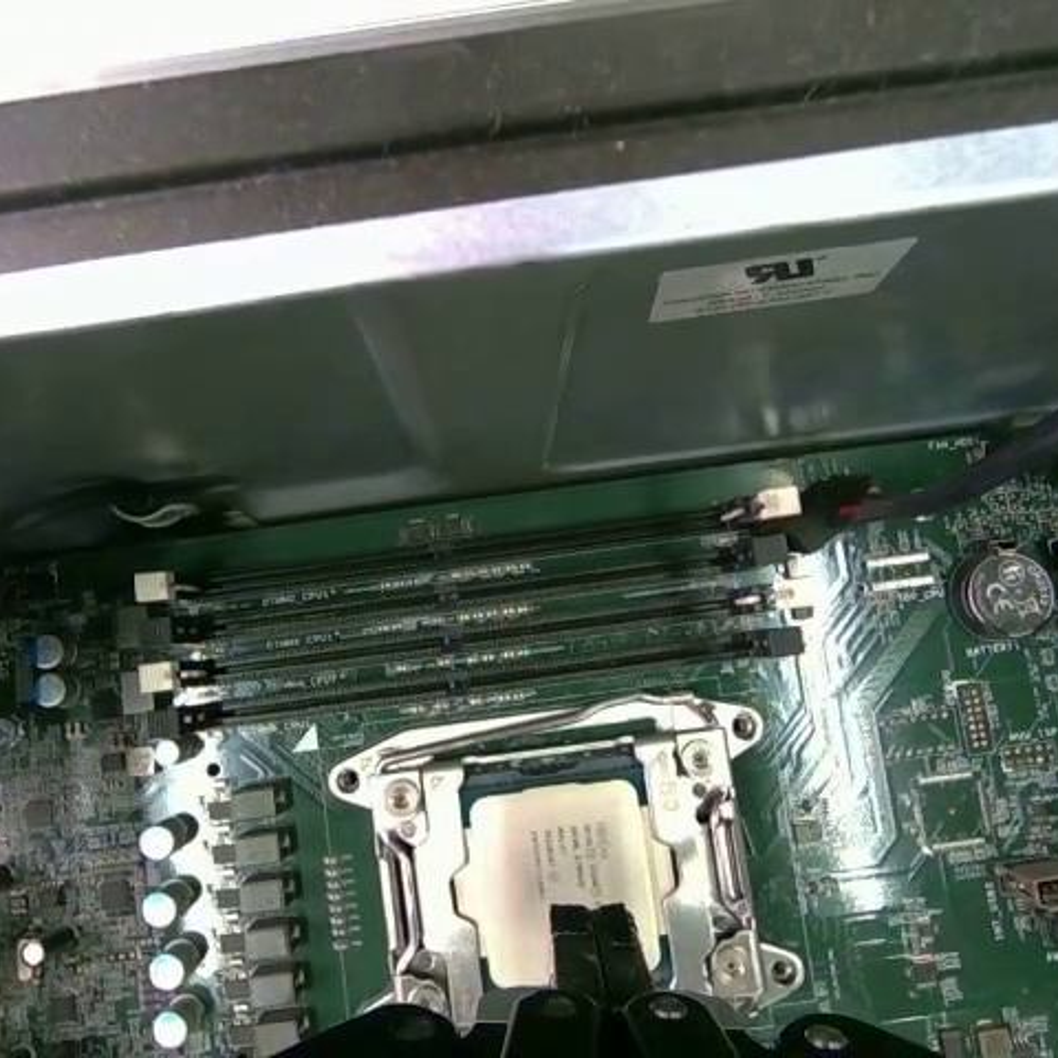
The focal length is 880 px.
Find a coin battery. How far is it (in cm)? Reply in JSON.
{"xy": [999, 587], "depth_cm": 20.3}
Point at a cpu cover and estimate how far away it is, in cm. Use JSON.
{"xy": [560, 856], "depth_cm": 19.6}
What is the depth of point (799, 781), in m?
0.20
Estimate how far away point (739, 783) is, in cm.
20.4
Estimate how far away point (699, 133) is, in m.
0.07
